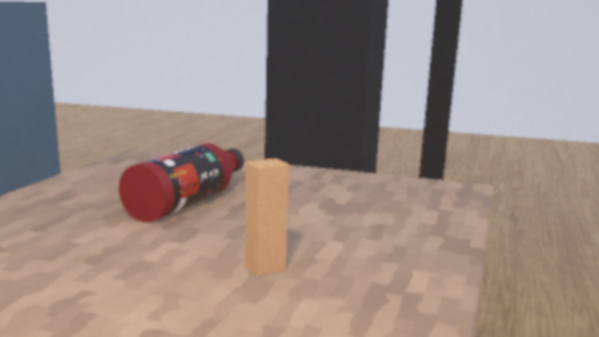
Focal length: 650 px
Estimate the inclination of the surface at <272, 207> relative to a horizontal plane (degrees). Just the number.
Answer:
90
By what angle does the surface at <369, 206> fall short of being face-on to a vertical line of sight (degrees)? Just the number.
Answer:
0
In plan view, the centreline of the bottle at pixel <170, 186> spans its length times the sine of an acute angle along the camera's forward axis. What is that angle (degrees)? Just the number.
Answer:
64
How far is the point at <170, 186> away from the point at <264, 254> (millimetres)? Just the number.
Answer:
164
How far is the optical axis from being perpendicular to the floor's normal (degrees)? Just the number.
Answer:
14
